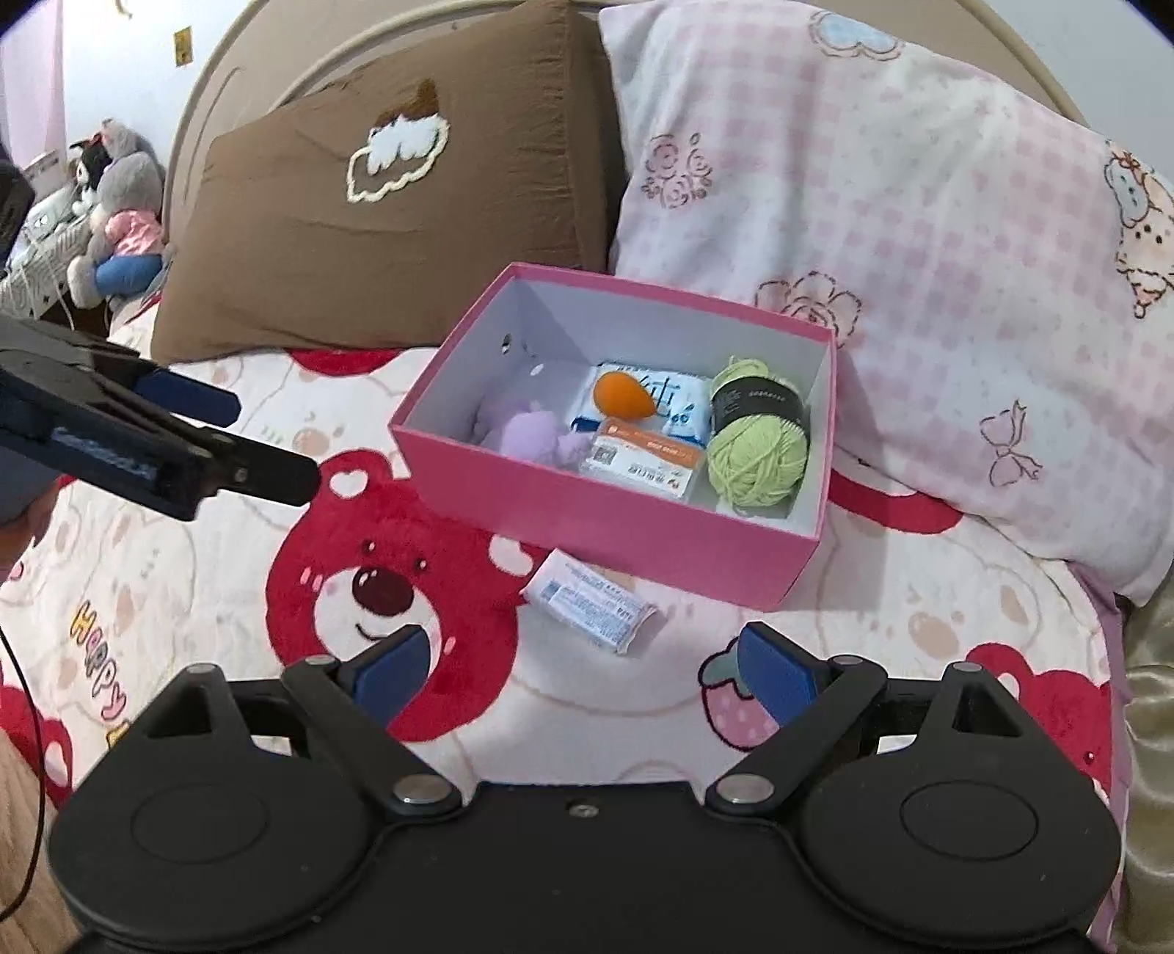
**If a vertical crop line were drawn between the green yarn ball and the purple plush, which side, left or right, should you keep to retain the purple plush?**
Left

**In image terms, which way, left or right, should the gripper shift to go from the green yarn ball over to the purple plush?**
Left

**If a printer prints this photo starting from its bottom edge, which of the purple plush or the small pink-white tissue packet at (591, 606) gets printed first?**
The small pink-white tissue packet

